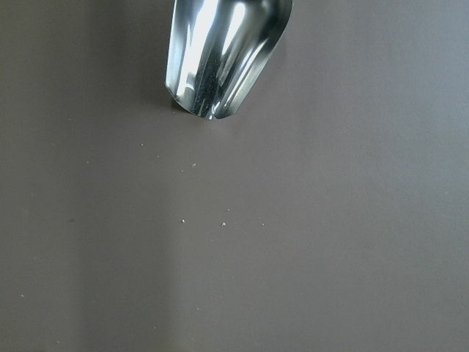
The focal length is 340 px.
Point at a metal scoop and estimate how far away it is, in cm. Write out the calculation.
Location: (223, 40)
Endpoints: (169, 51), (267, 61)
Apparent span = sqrt((267 - 169)^2 + (61 - 51)^2) = 99 px
Actual span: about 8.4 cm
Depth = focal length * actual span / apparent span = 340 * 8.4 / 99 = 28.8 cm
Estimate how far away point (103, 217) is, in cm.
32.5
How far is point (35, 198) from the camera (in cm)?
32.2
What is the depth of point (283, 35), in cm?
32.1
